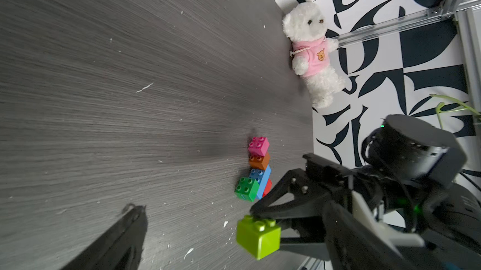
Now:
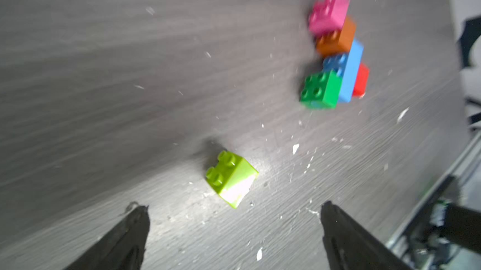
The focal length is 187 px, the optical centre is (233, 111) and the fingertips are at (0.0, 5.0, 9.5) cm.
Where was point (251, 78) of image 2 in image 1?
[215, 170]
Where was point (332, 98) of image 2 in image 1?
[253, 195]
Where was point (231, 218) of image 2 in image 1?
[177, 269]
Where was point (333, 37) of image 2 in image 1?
[259, 159]
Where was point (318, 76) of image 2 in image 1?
[248, 180]
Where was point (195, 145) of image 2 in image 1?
[174, 208]
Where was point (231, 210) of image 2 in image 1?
[179, 263]
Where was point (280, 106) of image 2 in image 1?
[224, 192]
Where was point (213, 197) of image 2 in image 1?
[172, 249]
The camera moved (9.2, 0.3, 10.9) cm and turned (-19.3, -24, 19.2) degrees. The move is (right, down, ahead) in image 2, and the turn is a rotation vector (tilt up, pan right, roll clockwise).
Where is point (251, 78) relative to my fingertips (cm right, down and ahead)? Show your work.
Match in image 1: (215, 170)
Lens distortion: small
With the camera's turn undone = (215, 170) rotated by (19.3, 24, -19.2) degrees = (304, 96)
Shift in x = 304 - 251 = 53 px
Pixels from centre = 304 - 233 = 71 px
Depth = (focal length × move right - pixels from centre × move ahead) / shift = (187 × 9.2 - 71 × 10.9) / 53 = (1720.4 - 773.9) / 53 = 946.5 / 53 = 17.9 cm
Right of the camera = (x - centre x) × depth / focal length = (251 - 233) × 17.9 / 187 = 1.7 cm
Down from the camera = (y - centre y) × depth / focal length = (78 - 111) × 17.9 / 187 = -3.2 cm
From the fingertips = (right, down, depth) - fingertips = (1.7, -3.2, 17.9) - (0.0, 5.0, 9.5) = (1.7, -8.2, 8.4) cm
If I closed now, would that point be between the fingertips? no
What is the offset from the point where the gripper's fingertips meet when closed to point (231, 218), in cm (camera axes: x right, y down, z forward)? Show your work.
Match in image 1: (177, 269)
Lens distortion: small
With the camera's turn undone = (177, 269) rotated by (19.3, 24, -19.2) degrees = (295, 180)
Shift in x = 295 - 231 = 64 px
Pixels from centre = 295 - 233 = 62 px
Depth = (focal length × move right - pixels from centre × move ahead) / shift = (187 × 9.2 - 62 × 10.9) / 64 = (1720.4 - 675.8) / 64 = 1044.6 / 64 = 16.3 cm
Right of the camera ≈ -0.2 cm
Down from the camera ≈ 8.8 cm
From the fingertips = (right, down, depth) - fingertips = (-0.2, 8.8, 16.3) - (0.0, 5.0, 9.5) = (-0.2, 3.8, 6.8) cm
If I closed now, would that point be between the fingertips? no
